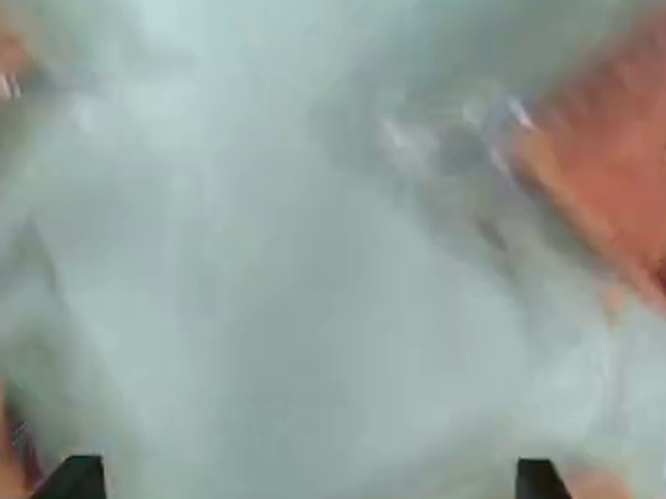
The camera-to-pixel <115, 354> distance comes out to 9.4 in.
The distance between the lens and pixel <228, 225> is 9.0 in.
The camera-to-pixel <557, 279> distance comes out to 9.1 in.
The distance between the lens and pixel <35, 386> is 9.5 in.
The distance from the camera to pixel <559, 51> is 8.4 in.
